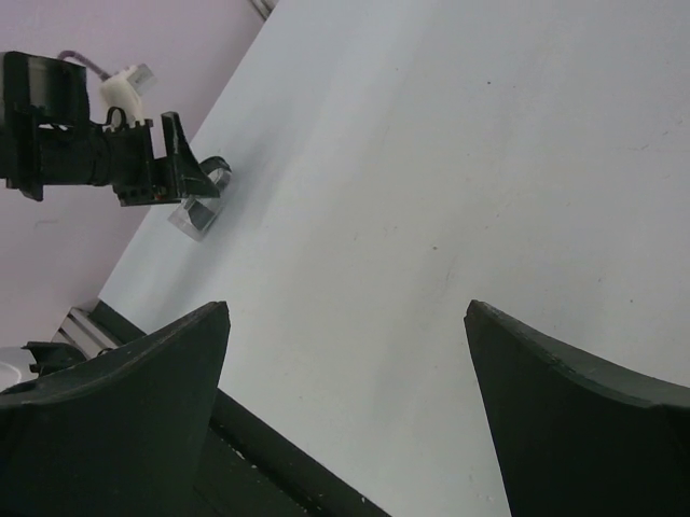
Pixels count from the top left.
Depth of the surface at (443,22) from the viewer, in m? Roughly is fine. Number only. 0.58
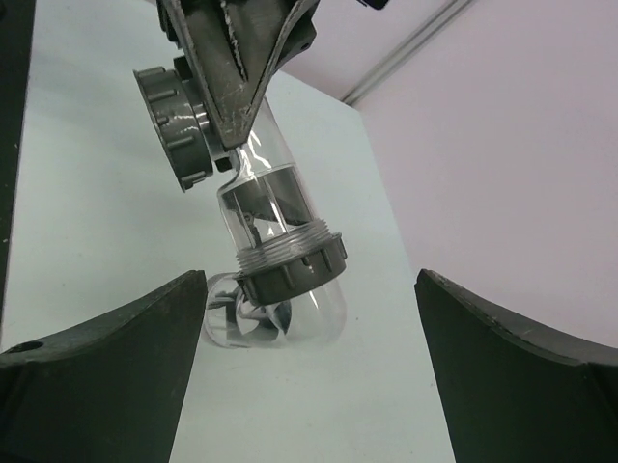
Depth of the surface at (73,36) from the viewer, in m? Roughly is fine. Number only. 0.50
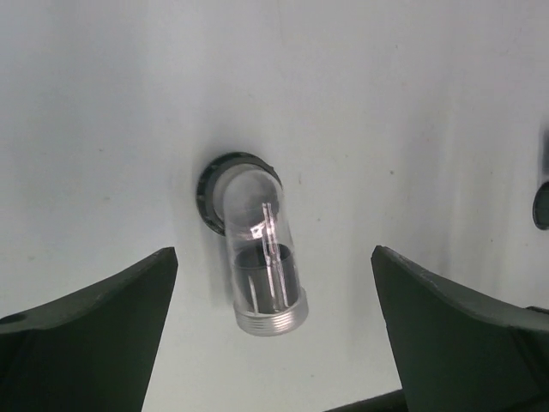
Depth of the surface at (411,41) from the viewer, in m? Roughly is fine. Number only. 0.32
